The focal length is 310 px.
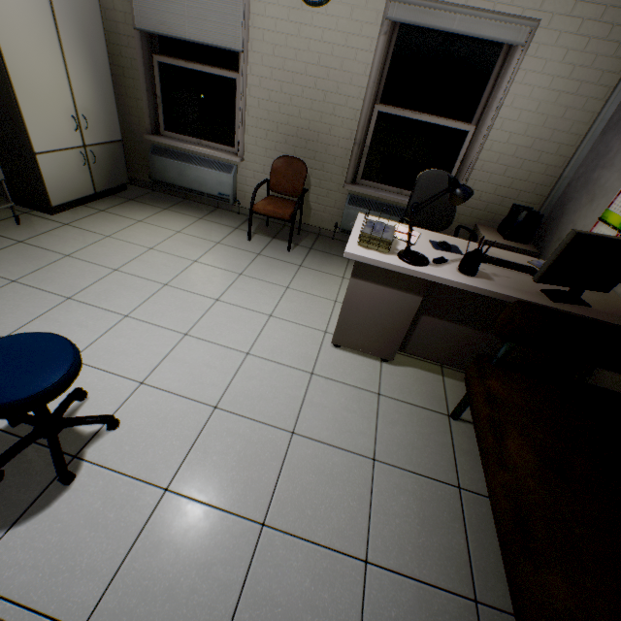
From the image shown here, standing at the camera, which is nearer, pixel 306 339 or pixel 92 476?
pixel 92 476

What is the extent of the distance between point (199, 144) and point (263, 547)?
445 cm

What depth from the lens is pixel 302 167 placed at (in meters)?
3.68

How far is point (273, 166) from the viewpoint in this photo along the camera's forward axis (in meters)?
3.71

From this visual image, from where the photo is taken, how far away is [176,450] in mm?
1668

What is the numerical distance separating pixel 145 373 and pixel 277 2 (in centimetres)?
370

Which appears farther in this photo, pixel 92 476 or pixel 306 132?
pixel 306 132

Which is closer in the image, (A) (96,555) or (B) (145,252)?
(A) (96,555)

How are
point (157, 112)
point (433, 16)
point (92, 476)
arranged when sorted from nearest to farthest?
point (92, 476)
point (433, 16)
point (157, 112)

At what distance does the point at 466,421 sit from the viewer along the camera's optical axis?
2.16 meters

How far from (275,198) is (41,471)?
10.7 ft

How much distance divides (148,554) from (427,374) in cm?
206

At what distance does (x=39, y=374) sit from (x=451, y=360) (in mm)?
2430

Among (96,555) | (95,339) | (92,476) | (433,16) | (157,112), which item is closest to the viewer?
(96,555)

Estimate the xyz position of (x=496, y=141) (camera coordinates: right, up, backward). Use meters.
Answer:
(1.96, 1.79, -3.28)

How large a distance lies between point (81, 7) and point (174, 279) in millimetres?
2920

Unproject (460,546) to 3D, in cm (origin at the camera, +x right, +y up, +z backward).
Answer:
(74, -117, -154)

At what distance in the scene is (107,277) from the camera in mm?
2736

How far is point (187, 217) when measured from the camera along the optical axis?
4000 mm

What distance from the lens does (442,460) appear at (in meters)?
1.90

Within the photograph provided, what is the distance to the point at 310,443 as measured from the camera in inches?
72.1

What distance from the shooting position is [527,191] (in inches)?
136

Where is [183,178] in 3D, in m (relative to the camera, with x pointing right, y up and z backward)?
(-1.71, 1.79, -4.19)
